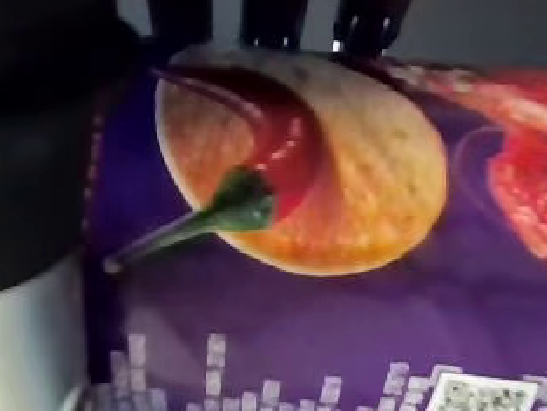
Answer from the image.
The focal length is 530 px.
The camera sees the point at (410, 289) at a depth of 8.5 centimetres.
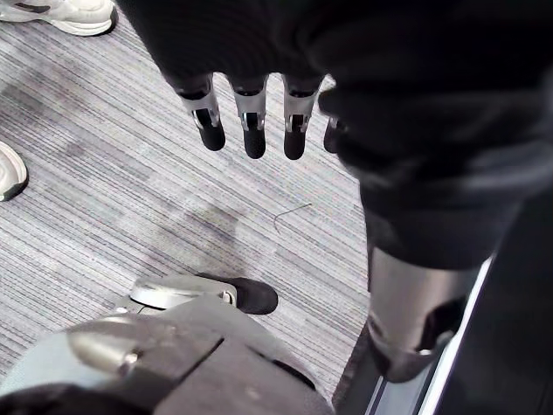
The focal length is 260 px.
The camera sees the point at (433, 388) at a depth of 41.7 centimetres.
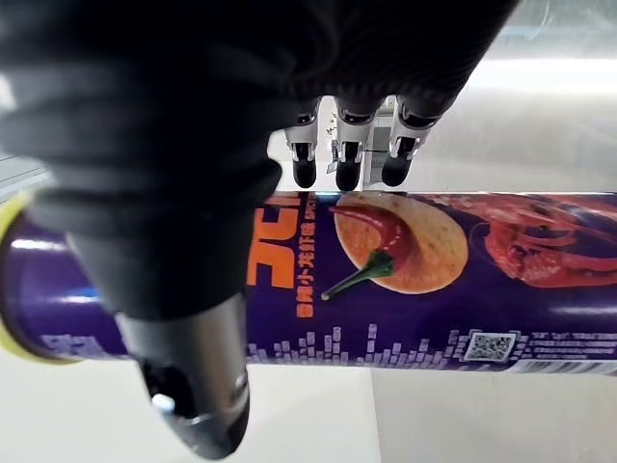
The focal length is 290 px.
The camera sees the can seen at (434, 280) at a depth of 9.8 centimetres.
